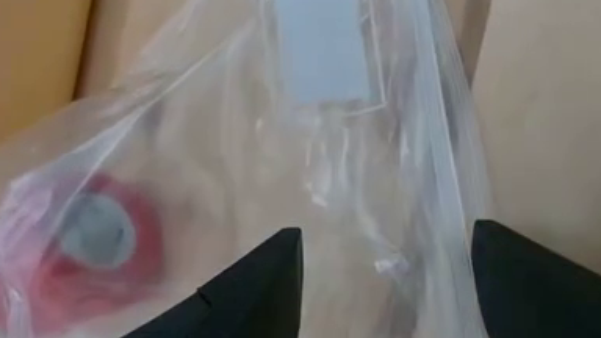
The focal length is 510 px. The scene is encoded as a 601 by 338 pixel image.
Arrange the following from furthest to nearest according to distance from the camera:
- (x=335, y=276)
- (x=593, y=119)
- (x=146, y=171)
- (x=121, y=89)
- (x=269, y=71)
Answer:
(x=121, y=89), (x=146, y=171), (x=269, y=71), (x=335, y=276), (x=593, y=119)

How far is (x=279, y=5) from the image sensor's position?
0.17 meters

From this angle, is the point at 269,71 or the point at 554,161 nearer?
the point at 554,161

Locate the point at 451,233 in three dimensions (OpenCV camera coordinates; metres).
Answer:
(0.038, 0.016, 0.124)

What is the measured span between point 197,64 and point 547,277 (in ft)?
0.51

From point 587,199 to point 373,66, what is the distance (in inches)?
2.65

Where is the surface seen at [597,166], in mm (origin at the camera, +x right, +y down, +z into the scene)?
(63, 0, 103)

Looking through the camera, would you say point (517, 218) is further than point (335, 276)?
No

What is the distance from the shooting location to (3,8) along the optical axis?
0.22 metres

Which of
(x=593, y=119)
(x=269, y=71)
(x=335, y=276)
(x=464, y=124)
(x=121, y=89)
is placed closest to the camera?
(x=593, y=119)

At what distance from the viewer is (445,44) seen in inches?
5.10

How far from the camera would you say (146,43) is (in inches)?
8.95

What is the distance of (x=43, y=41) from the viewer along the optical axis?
0.777ft

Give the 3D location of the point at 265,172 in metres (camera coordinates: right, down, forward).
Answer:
(-0.011, 0.001, 0.168)

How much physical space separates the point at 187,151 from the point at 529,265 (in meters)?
0.14

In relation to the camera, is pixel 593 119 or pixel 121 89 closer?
pixel 593 119

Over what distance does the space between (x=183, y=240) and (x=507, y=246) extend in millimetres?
128

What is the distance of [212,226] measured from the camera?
0.18m

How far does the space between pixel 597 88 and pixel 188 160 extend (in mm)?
137

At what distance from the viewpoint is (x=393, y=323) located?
0.13 metres

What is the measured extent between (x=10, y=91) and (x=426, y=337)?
204 mm

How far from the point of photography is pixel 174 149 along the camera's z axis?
196 mm

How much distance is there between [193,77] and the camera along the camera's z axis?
0.643 ft
